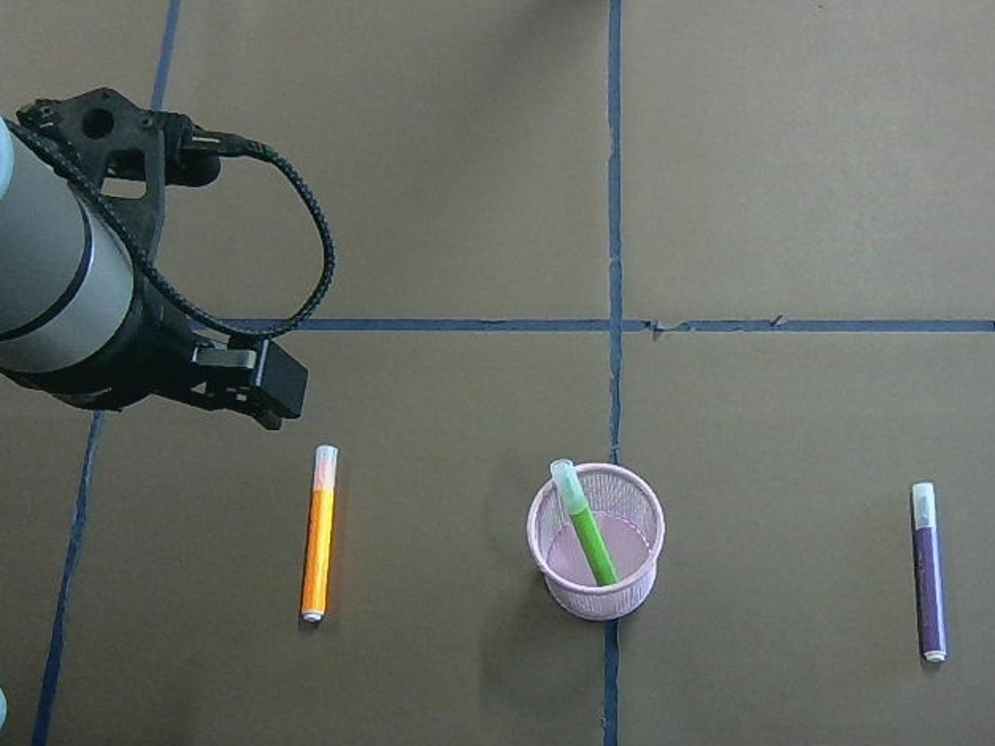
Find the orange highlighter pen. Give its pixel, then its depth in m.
(315, 596), 0.809 m
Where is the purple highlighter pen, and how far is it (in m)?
(924, 503), 0.840 m
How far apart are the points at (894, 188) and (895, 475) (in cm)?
26.1
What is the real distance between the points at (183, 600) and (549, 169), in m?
0.455
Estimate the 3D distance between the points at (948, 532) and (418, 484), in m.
0.405
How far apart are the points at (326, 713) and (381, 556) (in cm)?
11.9
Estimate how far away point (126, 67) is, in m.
0.983
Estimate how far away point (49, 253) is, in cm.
40.9
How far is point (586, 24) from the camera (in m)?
1.003
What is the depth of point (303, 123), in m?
0.967
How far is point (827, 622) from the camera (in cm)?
81.5
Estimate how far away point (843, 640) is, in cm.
81.0
